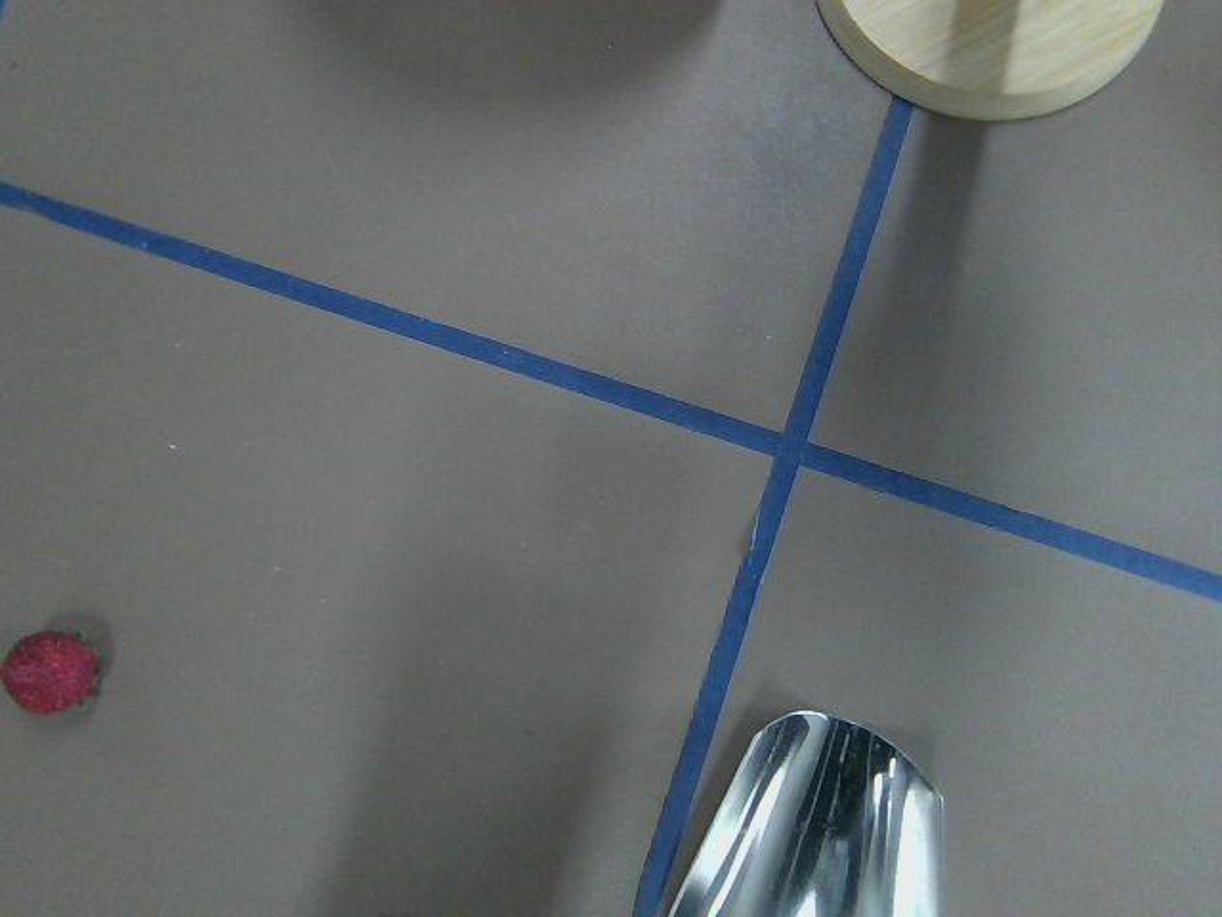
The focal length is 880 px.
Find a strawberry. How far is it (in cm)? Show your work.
Location: (48, 669)
Endpoints: (36, 633), (64, 708)
Size in pixels = sqrt((64 - 36)**2 + (708 - 633)**2) = 80 px
Actual size ~ 3.1 cm
Depth = focal length * actual size / size in pixels = 880 * 3.1 / 80 = 34.1 cm
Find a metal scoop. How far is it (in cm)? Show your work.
Location: (825, 830)
Endpoints: (716, 813), (942, 813)
Size in pixels = 942 - 716 = 226 px
Actual size ~ 8.2 cm
Depth = focal length * actual size / size in pixels = 880 * 8.2 / 226 = 31.9 cm
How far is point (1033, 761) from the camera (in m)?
0.334
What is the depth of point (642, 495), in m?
0.354
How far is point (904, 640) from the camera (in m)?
0.342
